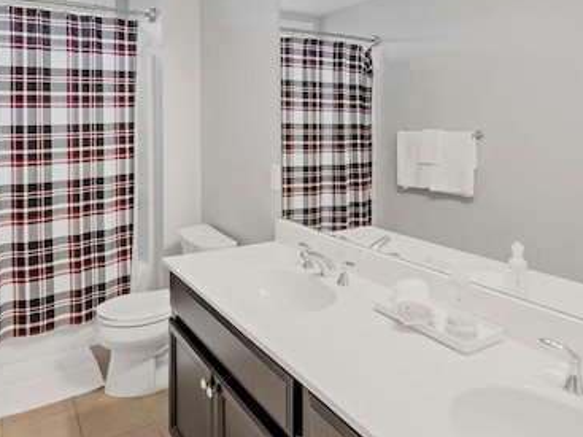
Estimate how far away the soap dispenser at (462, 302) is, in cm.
114.1
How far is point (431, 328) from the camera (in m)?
1.105
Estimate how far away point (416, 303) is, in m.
1.216
